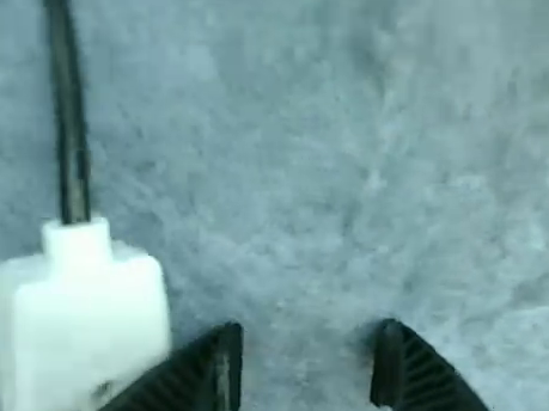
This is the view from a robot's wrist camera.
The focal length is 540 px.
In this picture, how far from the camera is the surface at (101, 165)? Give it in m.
0.102

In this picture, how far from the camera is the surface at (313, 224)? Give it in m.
0.106

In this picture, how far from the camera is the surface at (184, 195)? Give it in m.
0.104

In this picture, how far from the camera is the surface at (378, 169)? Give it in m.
0.103

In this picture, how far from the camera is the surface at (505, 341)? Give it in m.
0.115

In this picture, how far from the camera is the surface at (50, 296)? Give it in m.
0.097

